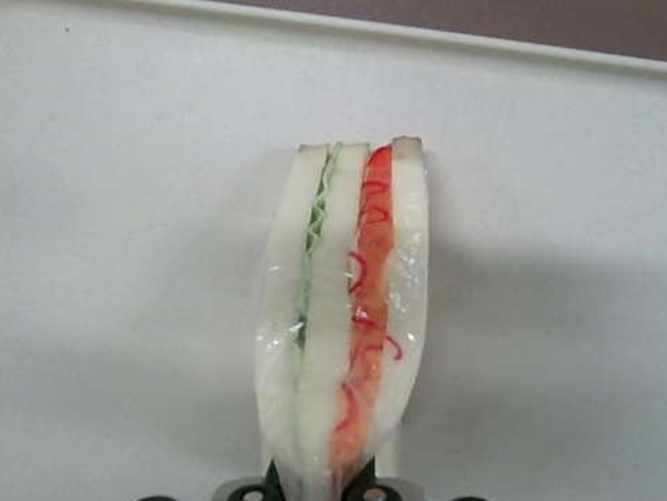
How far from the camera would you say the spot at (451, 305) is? Maybe 22.6 centimeters.
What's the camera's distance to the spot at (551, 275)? Roughly 22.0 centimeters.
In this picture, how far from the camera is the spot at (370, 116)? Maybe 21.7 centimeters.
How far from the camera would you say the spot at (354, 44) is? Looks like 21.2 centimeters.
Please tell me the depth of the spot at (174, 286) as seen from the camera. Close to 23.7 centimeters.
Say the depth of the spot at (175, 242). 23.3 centimeters.
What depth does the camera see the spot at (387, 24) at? Close to 20.6 centimeters.
